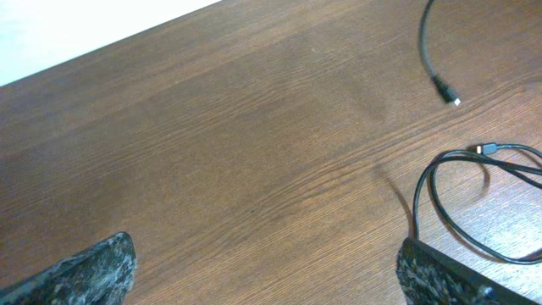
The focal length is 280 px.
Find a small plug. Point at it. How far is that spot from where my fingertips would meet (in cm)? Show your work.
Where the fingertips would meet: at (268, 250), depth ≈ 9.5 cm
Small plug: at (449, 94), depth ≈ 41.9 cm
Forward = object depth − fingertip depth = 41.9 − 9.5 = 32.4 cm
Right of the fingertips ≈ 27.4 cm
Down from the fingertips ≈ -12.3 cm
Straight-line distance = √(forward² + right² + down²) = √(32.4² + 27.4² + (-12.3)²) = 44.2 cm
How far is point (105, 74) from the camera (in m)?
0.472
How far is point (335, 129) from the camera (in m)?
0.408
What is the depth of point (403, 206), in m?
0.358
